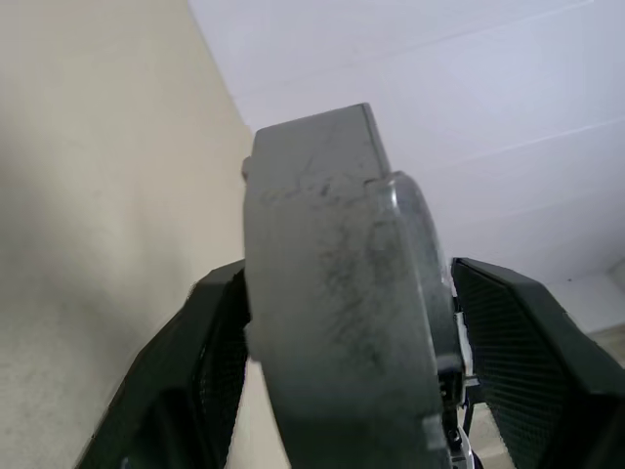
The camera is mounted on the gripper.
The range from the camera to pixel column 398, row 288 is 6.3 centimeters.
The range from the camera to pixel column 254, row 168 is 8.2 centimeters.
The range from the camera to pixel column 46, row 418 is 11.6 centimeters.
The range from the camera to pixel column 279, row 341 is 6.4 centimeters.
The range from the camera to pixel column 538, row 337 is 6.4 centimeters.
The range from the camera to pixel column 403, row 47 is 53.9 centimeters.
